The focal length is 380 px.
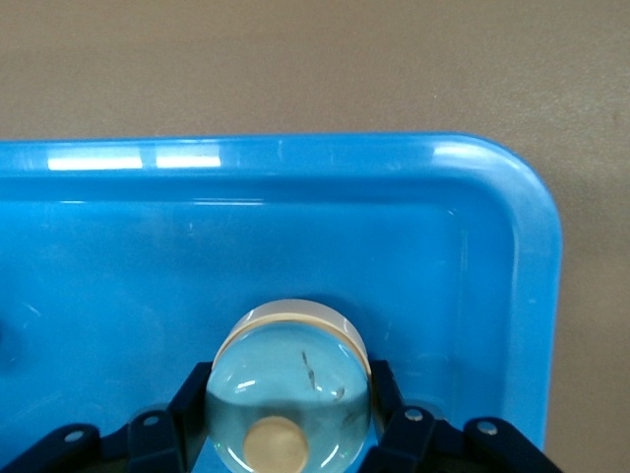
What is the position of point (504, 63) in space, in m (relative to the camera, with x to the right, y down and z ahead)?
(0.070, -0.065, 0.141)

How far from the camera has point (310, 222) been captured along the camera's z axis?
0.519ft

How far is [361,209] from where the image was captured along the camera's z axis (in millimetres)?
154

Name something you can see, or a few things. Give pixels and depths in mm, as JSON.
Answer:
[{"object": "blue bell", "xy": [291, 392], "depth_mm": 118}]

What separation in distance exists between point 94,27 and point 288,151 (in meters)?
0.117

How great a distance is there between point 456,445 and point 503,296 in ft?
0.162

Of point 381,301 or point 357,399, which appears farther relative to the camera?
point 381,301

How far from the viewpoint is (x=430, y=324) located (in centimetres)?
15.4

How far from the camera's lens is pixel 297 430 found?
0.375 ft

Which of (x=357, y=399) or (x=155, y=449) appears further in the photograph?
(x=357, y=399)

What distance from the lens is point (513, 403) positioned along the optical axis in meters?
0.126

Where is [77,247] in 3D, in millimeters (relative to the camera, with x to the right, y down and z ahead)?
(-113, 5, 178)

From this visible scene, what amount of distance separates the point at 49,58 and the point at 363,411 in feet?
0.659

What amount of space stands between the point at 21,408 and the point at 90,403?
1.65 inches

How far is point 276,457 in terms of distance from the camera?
113 mm

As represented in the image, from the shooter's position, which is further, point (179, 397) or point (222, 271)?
point (222, 271)

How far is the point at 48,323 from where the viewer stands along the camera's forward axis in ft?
0.615

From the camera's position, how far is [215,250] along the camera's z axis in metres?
0.167
